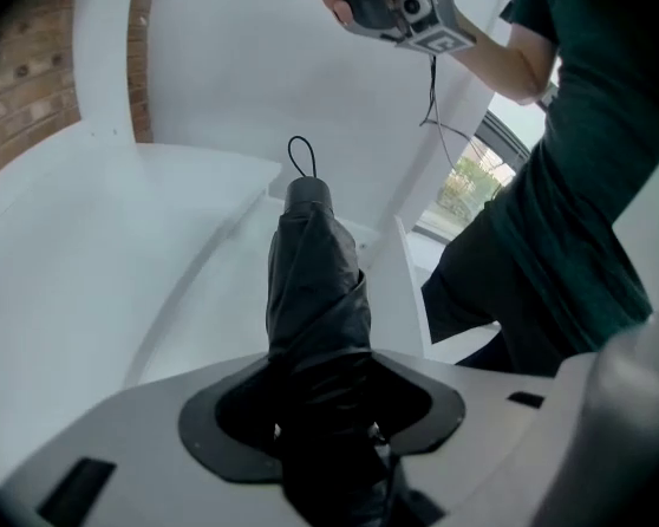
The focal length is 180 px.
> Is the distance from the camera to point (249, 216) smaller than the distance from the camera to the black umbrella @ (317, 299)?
No.
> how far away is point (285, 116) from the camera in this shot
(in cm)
I'd say 45.4 cm.
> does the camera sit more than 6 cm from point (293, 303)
Yes.
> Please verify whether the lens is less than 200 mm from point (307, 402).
Yes.
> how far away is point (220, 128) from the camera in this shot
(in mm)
About 466 mm.
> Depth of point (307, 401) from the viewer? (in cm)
Close to 8.0 cm.
